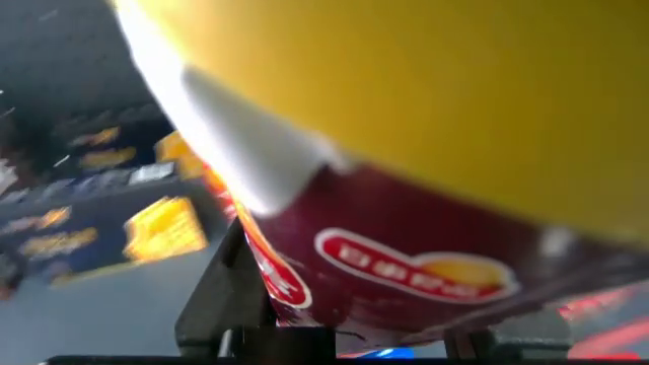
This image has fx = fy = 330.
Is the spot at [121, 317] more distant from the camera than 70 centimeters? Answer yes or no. no
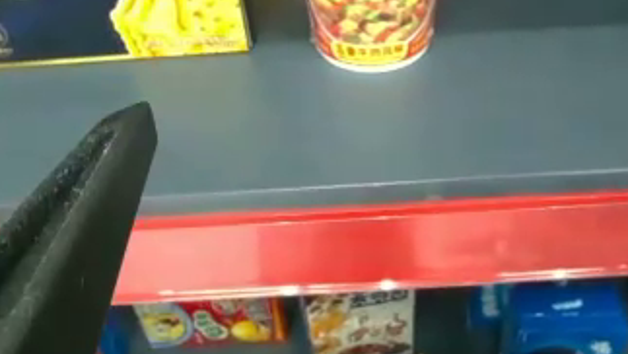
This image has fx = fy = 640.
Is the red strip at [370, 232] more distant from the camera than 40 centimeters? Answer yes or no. no
